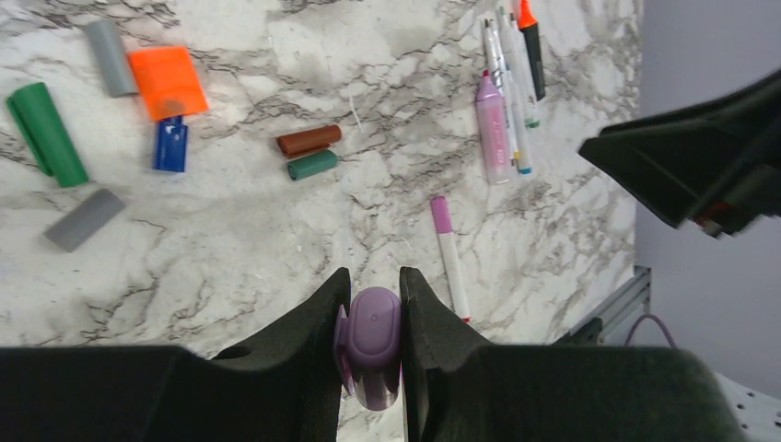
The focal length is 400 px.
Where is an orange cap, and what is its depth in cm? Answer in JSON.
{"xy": [161, 64], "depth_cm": 18.2}
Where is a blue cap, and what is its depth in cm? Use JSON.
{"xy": [171, 131], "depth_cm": 19.0}
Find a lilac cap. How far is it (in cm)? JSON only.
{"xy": [443, 225], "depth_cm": 33.4}
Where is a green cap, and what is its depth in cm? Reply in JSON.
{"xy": [30, 105], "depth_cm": 15.7}
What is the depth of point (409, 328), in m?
0.099
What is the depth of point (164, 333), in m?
0.208
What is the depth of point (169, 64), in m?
0.184
